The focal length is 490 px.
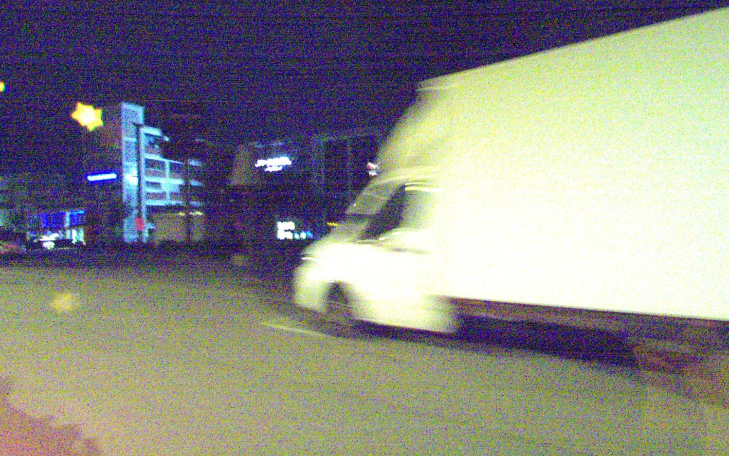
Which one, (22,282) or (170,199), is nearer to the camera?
(22,282)

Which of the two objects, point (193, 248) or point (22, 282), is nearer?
point (22, 282)

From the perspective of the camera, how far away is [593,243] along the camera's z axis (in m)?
4.69

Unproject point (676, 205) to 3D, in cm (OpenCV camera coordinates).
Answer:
(258, -19, 433)

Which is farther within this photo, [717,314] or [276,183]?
[276,183]

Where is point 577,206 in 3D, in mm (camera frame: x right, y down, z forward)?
(1967, -199, 4755)

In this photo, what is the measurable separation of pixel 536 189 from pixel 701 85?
1.49 meters

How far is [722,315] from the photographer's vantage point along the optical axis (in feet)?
13.5

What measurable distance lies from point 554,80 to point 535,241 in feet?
5.03

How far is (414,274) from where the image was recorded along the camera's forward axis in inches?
232

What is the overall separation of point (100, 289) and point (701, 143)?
12.1 metres

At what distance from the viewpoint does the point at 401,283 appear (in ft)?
19.6

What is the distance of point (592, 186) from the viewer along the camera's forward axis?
15.3ft

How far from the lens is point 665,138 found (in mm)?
4361

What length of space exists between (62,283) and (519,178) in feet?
42.7

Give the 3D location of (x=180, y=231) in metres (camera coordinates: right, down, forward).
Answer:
(-12.65, 0.24, 32.18)

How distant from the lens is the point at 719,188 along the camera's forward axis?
4154 millimetres

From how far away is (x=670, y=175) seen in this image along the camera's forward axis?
4354mm

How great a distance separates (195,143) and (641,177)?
27.9 metres

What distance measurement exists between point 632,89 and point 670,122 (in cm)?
42

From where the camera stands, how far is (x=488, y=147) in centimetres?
523

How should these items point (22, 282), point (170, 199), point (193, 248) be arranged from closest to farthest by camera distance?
point (22, 282), point (193, 248), point (170, 199)

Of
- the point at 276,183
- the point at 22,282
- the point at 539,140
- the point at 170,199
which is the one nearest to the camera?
the point at 539,140
